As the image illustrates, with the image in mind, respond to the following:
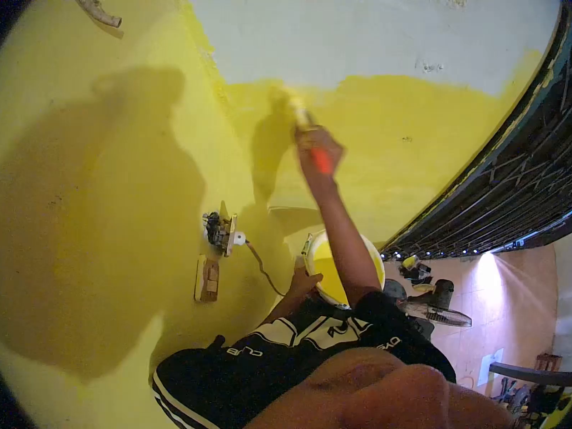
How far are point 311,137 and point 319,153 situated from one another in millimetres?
29

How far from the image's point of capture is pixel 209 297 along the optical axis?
0.357m

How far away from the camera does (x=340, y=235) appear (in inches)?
15.35

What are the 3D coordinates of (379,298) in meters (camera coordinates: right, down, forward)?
(0.181, 0.166, 0.380)

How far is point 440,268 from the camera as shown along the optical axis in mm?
1622

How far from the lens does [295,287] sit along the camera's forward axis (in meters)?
0.563

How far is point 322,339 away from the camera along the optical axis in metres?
0.338

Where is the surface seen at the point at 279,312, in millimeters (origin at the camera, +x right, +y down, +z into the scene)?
(-19, 241, 501)

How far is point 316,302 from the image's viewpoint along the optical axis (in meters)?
0.558

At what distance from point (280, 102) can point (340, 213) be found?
0.760ft

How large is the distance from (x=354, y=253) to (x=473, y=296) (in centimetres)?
216.5

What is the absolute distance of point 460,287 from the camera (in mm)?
1548

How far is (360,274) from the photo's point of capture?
15.20 inches

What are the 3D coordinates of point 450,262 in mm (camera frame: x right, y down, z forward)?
(1557, 471, 1628)

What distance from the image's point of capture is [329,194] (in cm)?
37.4

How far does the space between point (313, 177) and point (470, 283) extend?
7.403 ft
